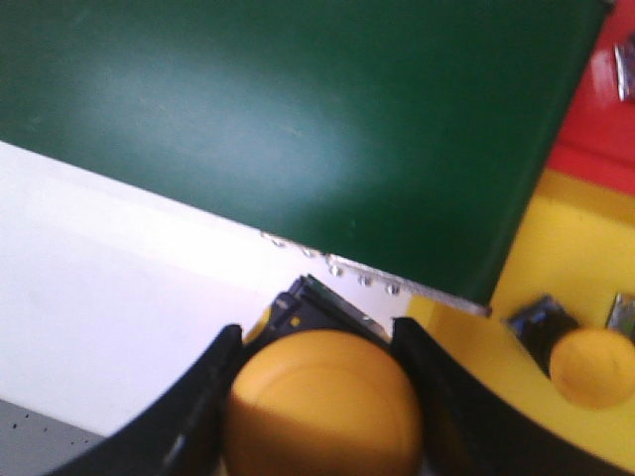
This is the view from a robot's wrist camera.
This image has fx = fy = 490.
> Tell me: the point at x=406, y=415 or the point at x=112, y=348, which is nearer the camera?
The point at x=406, y=415.
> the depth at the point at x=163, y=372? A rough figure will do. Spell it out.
Thirty centimetres.
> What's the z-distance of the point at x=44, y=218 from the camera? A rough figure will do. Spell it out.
Thirty centimetres.
